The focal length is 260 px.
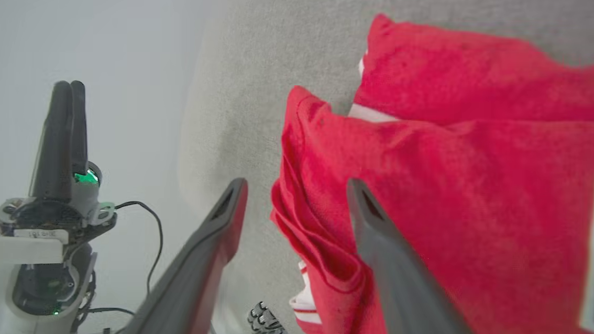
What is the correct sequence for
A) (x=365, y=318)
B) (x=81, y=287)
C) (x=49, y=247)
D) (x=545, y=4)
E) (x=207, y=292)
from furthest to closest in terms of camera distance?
(x=81, y=287), (x=49, y=247), (x=365, y=318), (x=545, y=4), (x=207, y=292)

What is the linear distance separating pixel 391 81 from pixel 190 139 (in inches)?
15.20

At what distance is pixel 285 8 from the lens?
25.3 cm

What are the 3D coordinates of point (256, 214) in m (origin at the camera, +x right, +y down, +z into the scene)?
(-0.040, 0.047, 0.252)

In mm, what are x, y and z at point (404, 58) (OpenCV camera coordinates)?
(54, -55, 130)

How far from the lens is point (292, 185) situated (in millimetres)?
163

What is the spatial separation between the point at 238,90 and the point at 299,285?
22.5cm

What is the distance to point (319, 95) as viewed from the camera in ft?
0.64

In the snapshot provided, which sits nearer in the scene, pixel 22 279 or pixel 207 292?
pixel 207 292

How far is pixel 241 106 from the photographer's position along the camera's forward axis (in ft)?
0.97

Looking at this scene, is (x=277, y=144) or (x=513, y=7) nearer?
(x=513, y=7)

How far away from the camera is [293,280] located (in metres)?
0.21

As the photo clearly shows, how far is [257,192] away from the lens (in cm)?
25.2

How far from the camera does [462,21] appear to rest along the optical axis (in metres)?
0.12

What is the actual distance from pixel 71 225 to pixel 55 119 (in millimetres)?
80

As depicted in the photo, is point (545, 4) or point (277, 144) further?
point (277, 144)

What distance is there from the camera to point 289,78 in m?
0.23

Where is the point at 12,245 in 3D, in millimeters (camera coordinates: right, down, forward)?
(-191, 53, 159)

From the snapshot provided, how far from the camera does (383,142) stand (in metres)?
0.13

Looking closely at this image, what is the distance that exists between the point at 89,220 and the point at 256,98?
184 millimetres

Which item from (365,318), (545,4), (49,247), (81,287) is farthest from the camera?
(81,287)

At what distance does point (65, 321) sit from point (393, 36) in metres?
0.33

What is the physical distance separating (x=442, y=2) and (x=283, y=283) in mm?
220
